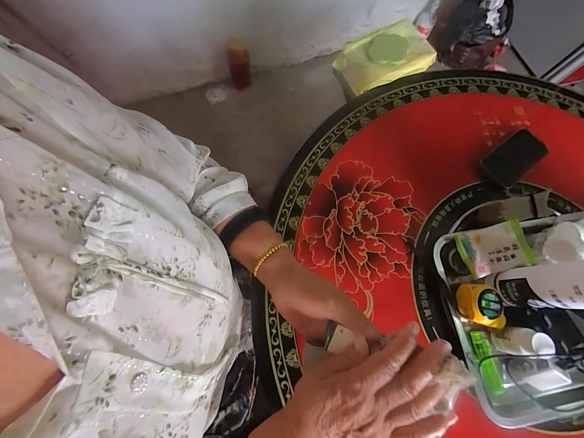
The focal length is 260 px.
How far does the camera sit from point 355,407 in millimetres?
234

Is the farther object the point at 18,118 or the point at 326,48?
the point at 326,48

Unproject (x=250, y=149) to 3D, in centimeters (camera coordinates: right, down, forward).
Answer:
(-19.3, -32.3, 122.9)

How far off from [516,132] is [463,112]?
11.1 cm

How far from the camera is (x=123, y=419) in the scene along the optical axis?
0.625 ft

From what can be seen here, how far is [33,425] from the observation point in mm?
140

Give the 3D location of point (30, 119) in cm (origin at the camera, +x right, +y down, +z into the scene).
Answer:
(-15.0, -5.7, 15.1)

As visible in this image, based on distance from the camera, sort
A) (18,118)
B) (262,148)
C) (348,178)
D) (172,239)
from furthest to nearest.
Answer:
(262,148)
(348,178)
(172,239)
(18,118)

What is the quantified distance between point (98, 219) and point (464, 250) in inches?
19.46

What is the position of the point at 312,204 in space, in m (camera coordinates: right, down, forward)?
(0.038, -0.027, 0.486)

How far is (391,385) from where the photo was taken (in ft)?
0.759

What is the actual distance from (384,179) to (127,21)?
1.027 meters

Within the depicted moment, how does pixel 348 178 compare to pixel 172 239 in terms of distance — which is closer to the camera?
pixel 172 239

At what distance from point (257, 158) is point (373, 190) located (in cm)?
83.1

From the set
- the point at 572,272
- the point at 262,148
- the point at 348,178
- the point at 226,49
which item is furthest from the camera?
the point at 262,148

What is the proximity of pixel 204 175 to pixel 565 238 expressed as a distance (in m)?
0.497

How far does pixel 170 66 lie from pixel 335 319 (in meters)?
1.179

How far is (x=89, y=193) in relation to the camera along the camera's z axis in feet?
0.561

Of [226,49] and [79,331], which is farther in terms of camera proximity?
[226,49]

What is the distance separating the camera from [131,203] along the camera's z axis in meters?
0.192

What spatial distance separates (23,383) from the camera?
0.481 feet

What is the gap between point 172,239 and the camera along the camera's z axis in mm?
223

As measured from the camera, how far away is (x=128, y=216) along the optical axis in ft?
0.627
